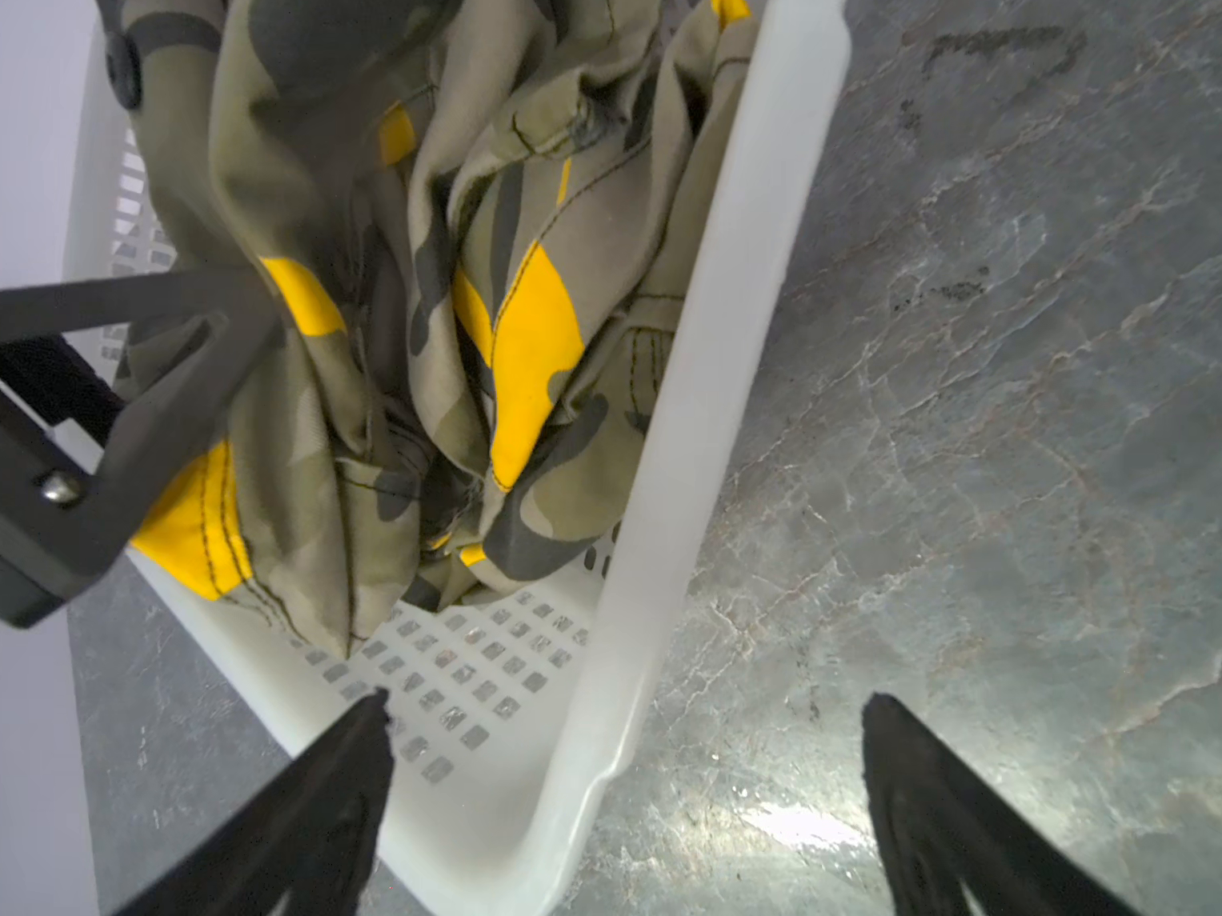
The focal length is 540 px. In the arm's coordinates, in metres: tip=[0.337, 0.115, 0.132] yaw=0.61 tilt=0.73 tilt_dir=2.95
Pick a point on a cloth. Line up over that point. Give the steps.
Cloth: at (433, 134)
Going straight down, the gripper lands at: (662, 688)
Offset right in the image ≈ -0.070 m
Offset up in the image ≈ 0.127 m
Image right, in the arm's axes = (cos(yaw), sin(yaw)) = (cos(0.61), sin(0.61)) = (0.820, 0.573)
Image up, in the arm's axes = (-sin(yaw), cos(yaw)) = (-0.573, 0.820)
Move = offset right × image right + offset up × image up = -0.070 × (0.820, 0.573) + 0.127 × (-0.573, 0.820) = (-0.130, 0.064) m
Target = tip + move = (0.337, 0.115) + (-0.130, 0.064) = (0.207, 0.179) m
Length of the move = √((-0.130)² + 0.064²) = 0.145 m
Lined up before the move (within 0.02 m)? 0.145 ≥ 0.02, so no
